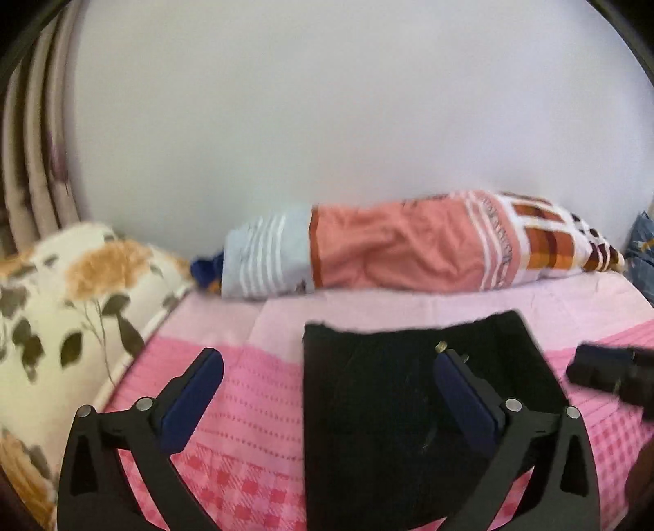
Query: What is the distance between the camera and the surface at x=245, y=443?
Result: 7.6 in
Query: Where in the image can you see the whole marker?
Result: no whole marker in this image
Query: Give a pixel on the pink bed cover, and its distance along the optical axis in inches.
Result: x=254, y=392, 9.7 in
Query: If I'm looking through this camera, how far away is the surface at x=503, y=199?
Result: 15.1 in
